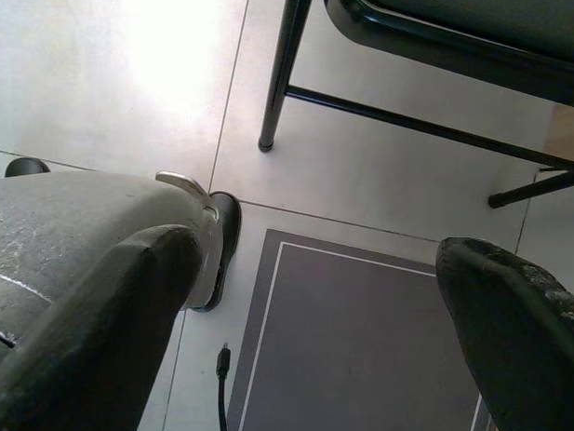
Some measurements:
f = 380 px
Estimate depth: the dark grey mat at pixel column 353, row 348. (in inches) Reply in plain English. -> About 25.6 inches.
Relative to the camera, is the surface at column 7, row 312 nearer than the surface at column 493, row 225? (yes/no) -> yes
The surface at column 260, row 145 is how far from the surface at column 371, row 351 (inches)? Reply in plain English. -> Estimated: 15.7 inches.
